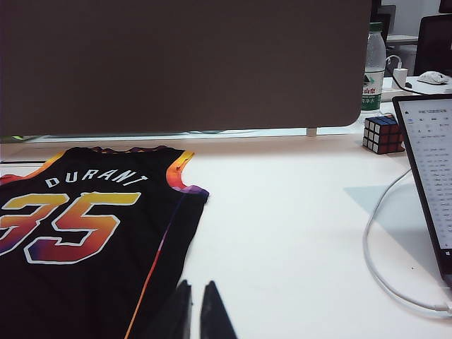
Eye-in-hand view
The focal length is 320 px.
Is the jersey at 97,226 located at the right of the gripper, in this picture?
no
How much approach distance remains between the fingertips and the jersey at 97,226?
266 mm
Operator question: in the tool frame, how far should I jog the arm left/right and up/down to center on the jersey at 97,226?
176 mm to the left, 213 mm down
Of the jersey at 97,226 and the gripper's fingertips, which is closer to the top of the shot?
the jersey at 97,226
